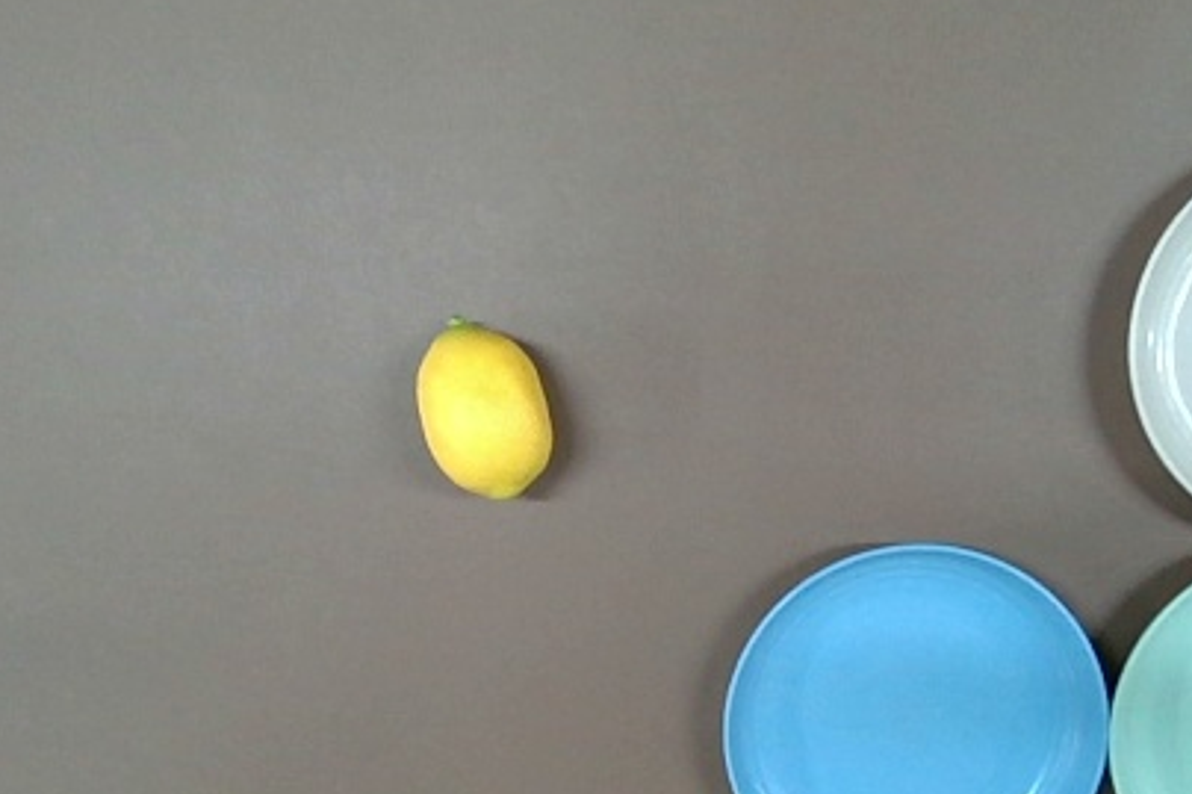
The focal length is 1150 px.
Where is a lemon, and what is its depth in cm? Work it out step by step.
Pixel: (482, 397)
Opposite edges: (466, 320), (501, 497)
Apparent span = √((501 - 466)² + (497 - 320)²) = 180 px
Actual span ≈ 8.9 cm
Distance = focal length · actual span / apparent span = 1150 · 8.9 / 180 = 56.9 cm
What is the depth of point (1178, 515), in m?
0.589
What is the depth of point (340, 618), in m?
0.622
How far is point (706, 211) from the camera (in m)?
0.580
